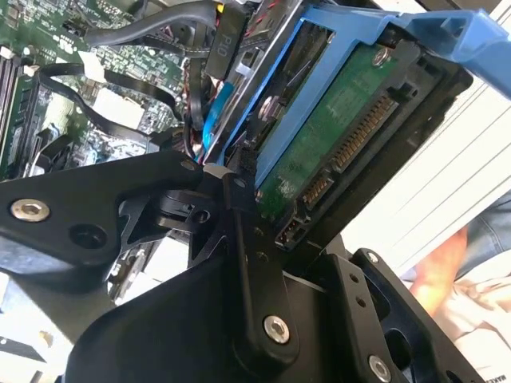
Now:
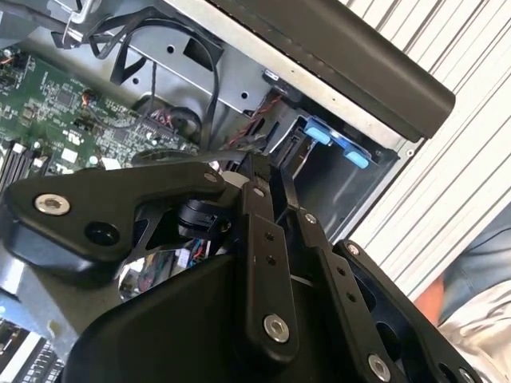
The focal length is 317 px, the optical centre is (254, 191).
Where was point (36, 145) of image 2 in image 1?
[26, 52]
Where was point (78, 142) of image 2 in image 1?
[71, 50]
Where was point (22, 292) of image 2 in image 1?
on the gripper
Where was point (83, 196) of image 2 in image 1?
on the gripper
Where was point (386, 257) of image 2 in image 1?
[406, 201]
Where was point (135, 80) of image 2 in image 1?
out of view
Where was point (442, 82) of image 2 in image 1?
out of view
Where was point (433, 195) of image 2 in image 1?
[468, 134]
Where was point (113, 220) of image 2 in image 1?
on the gripper
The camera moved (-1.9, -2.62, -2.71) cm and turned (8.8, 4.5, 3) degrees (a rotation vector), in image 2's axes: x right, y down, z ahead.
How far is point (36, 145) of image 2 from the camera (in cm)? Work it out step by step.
Same point in image 1: (26, 52)
Lens distortion: small
Without the rotation = (26, 52) rotated by (-8.8, -4.5, -3) degrees = (-7, 113)
Parallax in x = -7 − 36 = -43 px
Pixels from centre = -7 − 254 = -261 px
Depth = (focal length × move right − pixels from centre × move ahead) ÷ parallax = (317 × (-1.9) − (-261) × (-2.71)) ÷ (-43) = (-602.3 − 707.31) ÷ (-43) = -1309.61 ÷ (-43) = 30.5 cm
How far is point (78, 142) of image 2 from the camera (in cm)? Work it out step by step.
Same point in image 1: (71, 50)
Lens distortion: small
Without the rotation = (71, 50) rotated by (-8.8, -4.5, -3) degrees = (41, 110)
Parallax in x = 41 − 78 = -37 px
Pixels from centre = 41 − 254 = -213 px
Depth = (focal length × move right − pixels from centre × move ahead) ÷ parallax = (317 × (-1.9) − (-213) × (-2.71)) ÷ (-37) = (-602.3 − 577.23) ÷ (-37) = -1179.53 ÷ (-37) = 31.9 cm
